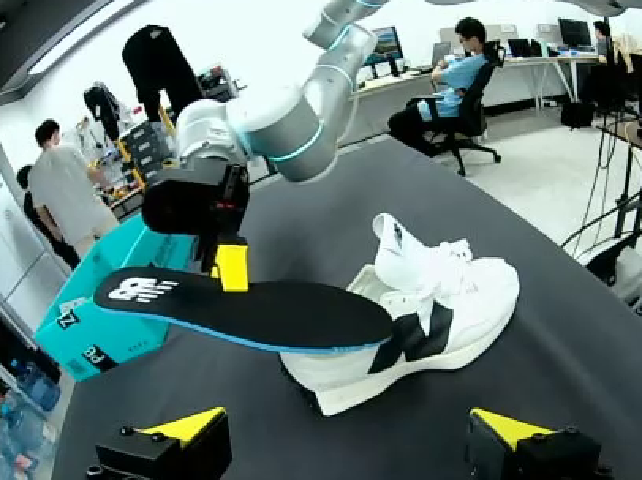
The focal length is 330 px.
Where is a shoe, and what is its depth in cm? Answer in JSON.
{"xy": [449, 303], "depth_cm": 34.2}
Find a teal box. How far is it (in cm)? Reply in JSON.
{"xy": [90, 340], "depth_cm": 49.5}
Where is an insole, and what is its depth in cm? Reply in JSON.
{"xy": [280, 316], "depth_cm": 24.9}
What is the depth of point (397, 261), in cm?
30.4
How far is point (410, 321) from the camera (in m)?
0.325
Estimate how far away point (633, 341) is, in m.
0.287
